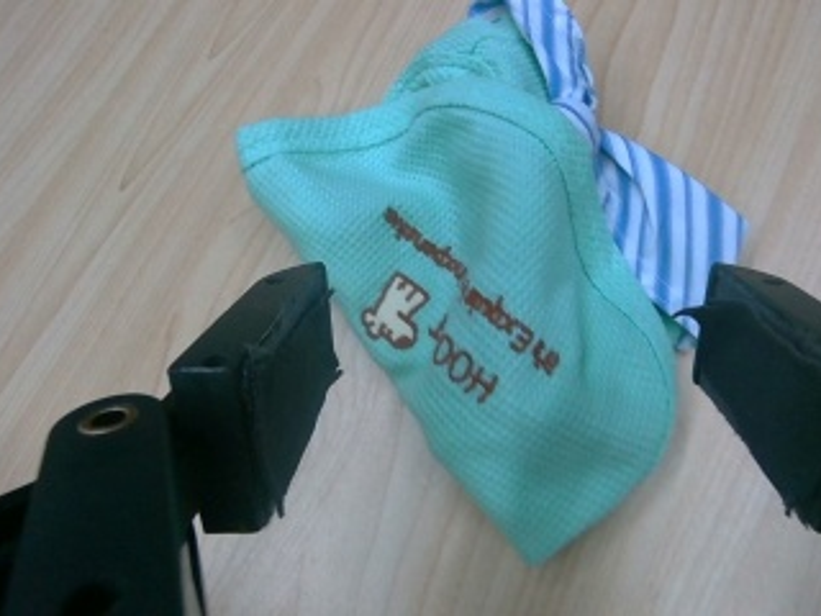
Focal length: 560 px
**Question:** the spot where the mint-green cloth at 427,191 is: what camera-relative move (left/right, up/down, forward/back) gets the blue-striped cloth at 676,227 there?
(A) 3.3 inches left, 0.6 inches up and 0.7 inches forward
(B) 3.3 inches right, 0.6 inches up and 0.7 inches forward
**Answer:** A

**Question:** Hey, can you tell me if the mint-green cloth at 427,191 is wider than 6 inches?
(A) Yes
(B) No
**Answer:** B

